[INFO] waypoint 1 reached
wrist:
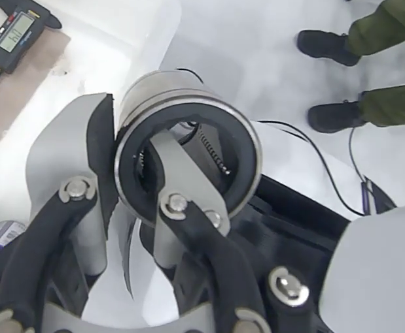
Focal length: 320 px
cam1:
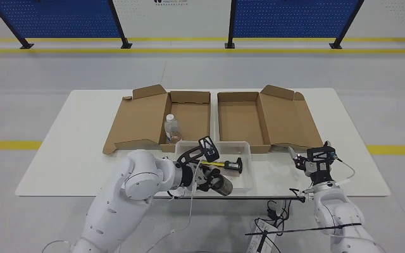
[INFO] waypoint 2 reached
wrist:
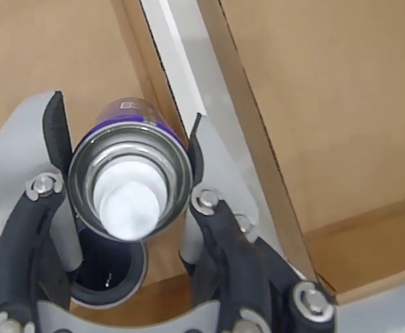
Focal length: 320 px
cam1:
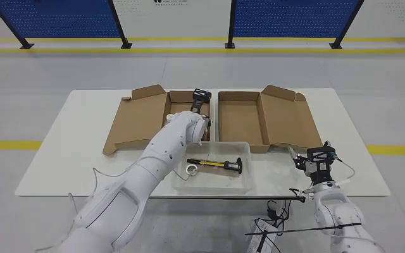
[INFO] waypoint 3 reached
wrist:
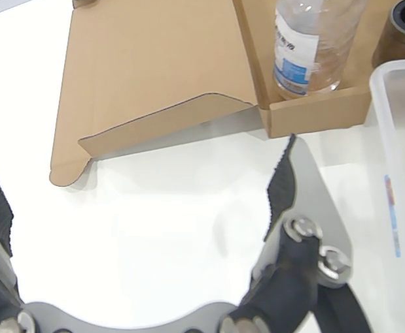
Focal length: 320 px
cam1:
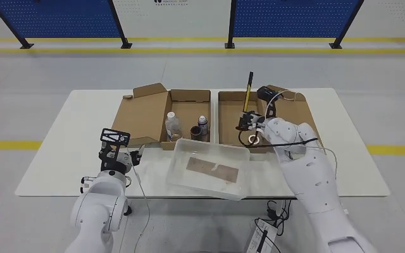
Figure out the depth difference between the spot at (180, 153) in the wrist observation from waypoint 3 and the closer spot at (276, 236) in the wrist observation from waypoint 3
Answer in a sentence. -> The front-to-back separation from the spot at (276, 236) in the wrist observation from waypoint 3 back to the spot at (180, 153) in the wrist observation from waypoint 3 is 0.27 m.
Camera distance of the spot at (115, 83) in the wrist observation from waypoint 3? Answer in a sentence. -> From the lens, the spot at (115, 83) in the wrist observation from waypoint 3 is about 0.40 m away.
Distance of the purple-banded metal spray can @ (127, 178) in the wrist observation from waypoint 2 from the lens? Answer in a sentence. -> The estimated depth of the purple-banded metal spray can @ (127, 178) in the wrist observation from waypoint 2 from the camera is 0.10 m.
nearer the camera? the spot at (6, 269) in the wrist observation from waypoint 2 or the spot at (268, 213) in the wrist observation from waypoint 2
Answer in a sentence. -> Between the spot at (268, 213) in the wrist observation from waypoint 2 and the spot at (6, 269) in the wrist observation from waypoint 2, the nearer to the camera turns out to be the spot at (6, 269) in the wrist observation from waypoint 2.
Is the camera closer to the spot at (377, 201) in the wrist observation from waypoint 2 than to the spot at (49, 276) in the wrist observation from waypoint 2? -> No.
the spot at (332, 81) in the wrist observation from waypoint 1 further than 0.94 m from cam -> Yes.
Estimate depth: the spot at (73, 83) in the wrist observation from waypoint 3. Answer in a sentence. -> Seen from the camera, the spot at (73, 83) in the wrist observation from waypoint 3 lies at a depth of 0.43 m.
